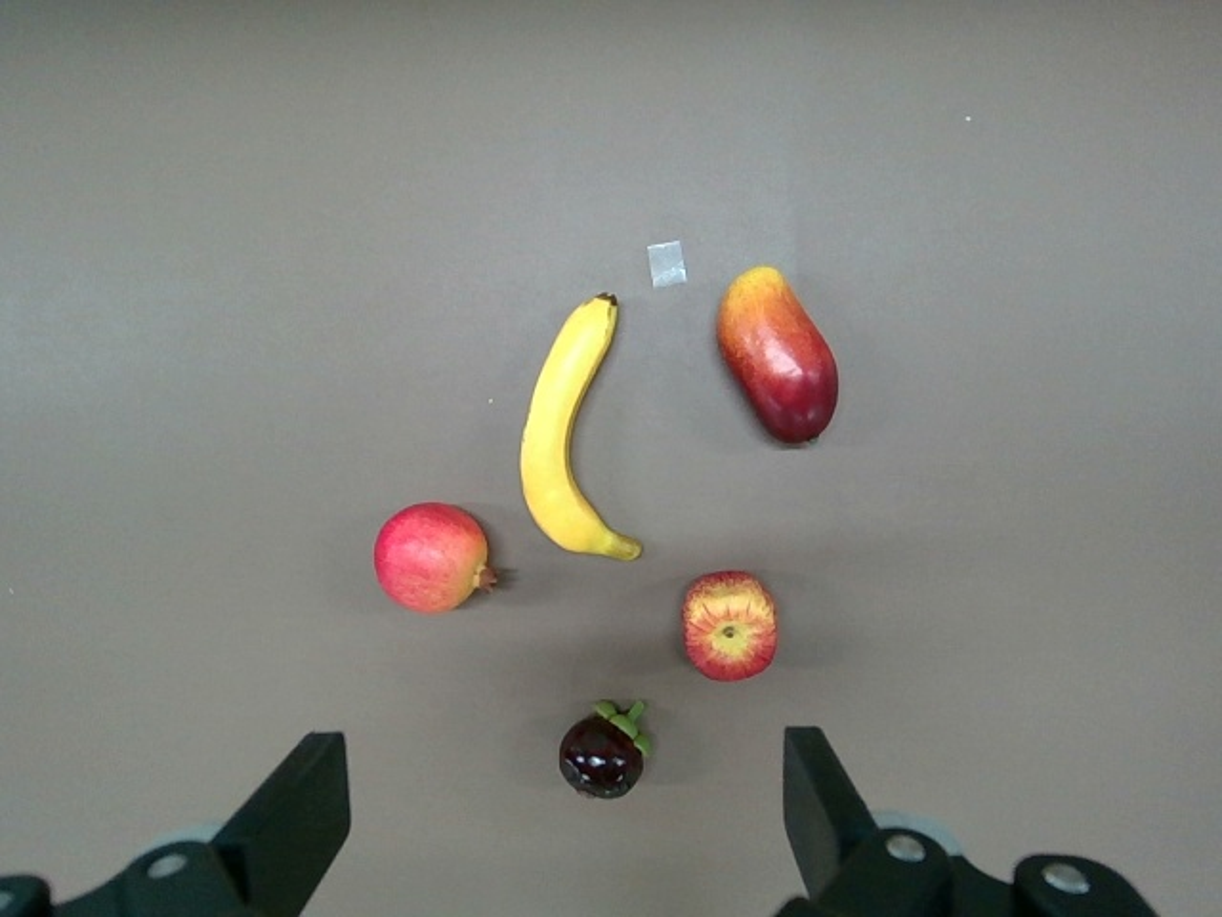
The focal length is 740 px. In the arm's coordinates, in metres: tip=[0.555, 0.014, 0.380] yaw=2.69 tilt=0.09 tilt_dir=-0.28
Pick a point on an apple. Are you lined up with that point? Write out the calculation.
Apple: at (732, 623)
Spot straight below the gripper: (648, 496)
Offset right in the image ~ 0.057 m
Offset up in the image ~ -0.077 m
Image right, in the arm's axes = (cos(yaw), sin(yaw)) = (cos(2.69), sin(2.69)) = (-0.900, 0.436)
Image up, in the arm's axes = (-sin(yaw), cos(yaw)) = (-0.436, -0.900)
Move = offset right * image right + offset up * image up = 0.057 * (-0.900, 0.436) + (-0.077) * (-0.436, -0.900) = (-0.018, 0.094) m
Goal = tip + move = (0.555, 0.014) + (-0.018, 0.094) = (0.537, 0.108) m
Length of the move = sqrt((-0.018)**2 + 0.094**2) = 0.096 m
Lined up (within 0.02 m)? 0.096 >= 0.02, so no
